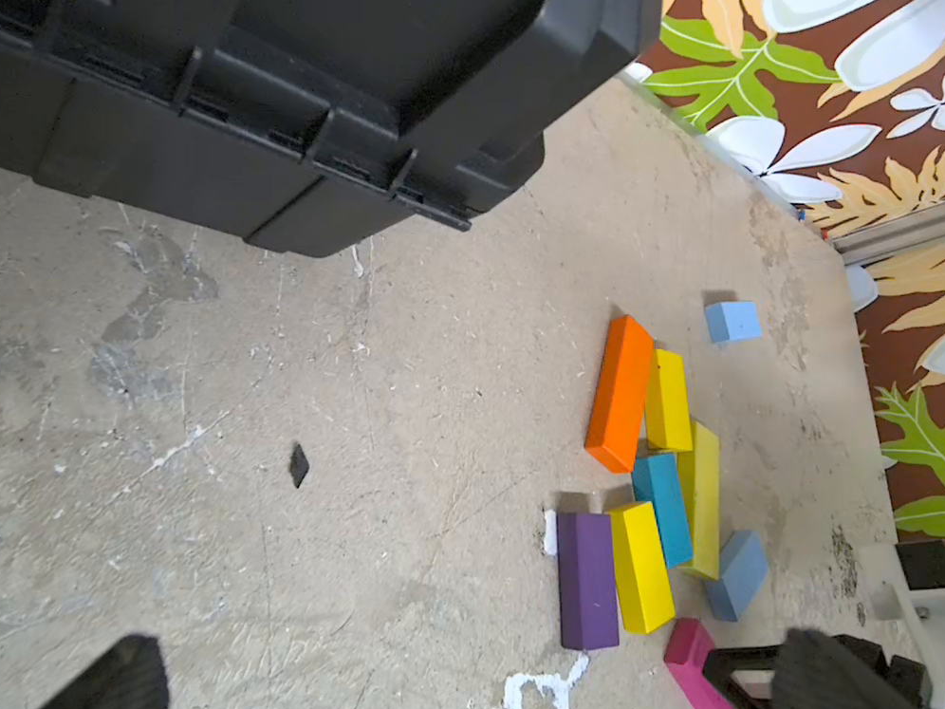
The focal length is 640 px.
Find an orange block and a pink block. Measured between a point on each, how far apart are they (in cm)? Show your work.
Orange block: at (616, 416), depth ~ 37.2 cm
Pink block: at (692, 644), depth ~ 37.1 cm
Offset in the image plane ~ 13.2 cm
Depth offset = 37.2 - 37.1 = 0.1 cm
Straight-line distance = sqrt(offset in the image plane**2 + depth offset**2) = sqrt(13.2**2 + 0.1**2) = 13.2 cm
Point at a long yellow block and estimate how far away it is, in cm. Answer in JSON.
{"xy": [698, 467], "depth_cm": 41.9}
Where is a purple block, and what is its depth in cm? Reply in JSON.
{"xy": [584, 530], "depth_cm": 33.0}
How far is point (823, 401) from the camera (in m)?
0.626
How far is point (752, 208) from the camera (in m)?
0.630
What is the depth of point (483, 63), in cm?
14.8
